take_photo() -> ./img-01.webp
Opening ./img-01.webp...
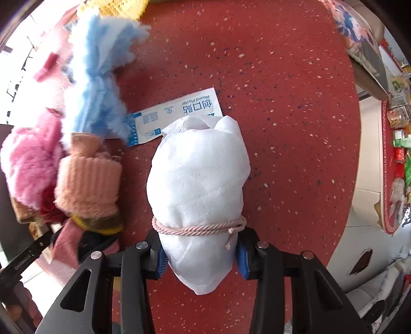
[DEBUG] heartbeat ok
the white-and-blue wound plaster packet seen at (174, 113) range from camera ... 12.3 centimetres
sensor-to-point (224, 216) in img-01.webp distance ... 7.6 centimetres
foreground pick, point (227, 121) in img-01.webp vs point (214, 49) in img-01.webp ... point (227, 121) in img-01.webp
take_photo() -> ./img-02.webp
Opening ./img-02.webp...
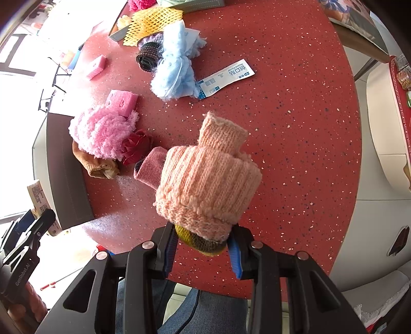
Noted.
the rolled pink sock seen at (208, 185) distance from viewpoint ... 7.7 centimetres
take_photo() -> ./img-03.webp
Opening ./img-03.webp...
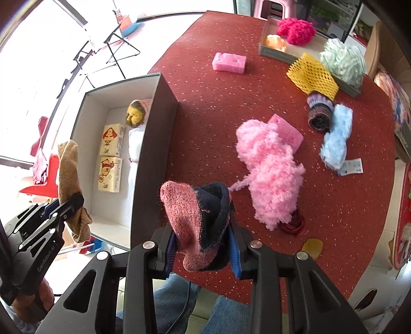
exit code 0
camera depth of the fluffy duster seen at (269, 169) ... 19.5 centimetres
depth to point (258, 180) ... 20.1 centimetres
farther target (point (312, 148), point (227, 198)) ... point (312, 148)
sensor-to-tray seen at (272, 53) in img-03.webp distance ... 26.4 centimetres
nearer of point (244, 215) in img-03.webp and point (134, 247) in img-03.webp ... point (134, 247) in img-03.webp
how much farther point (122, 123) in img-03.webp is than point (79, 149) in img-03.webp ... 5.6 centimetres
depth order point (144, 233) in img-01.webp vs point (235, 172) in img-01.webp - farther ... point (144, 233) in img-01.webp
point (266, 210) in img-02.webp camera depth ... 19.2 centimetres
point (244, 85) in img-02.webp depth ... 18.6 centimetres
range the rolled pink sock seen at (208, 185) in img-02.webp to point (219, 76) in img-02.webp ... 18.8 centimetres
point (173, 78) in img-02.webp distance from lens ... 17.3 centimetres
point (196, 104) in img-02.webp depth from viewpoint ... 20.9 centimetres
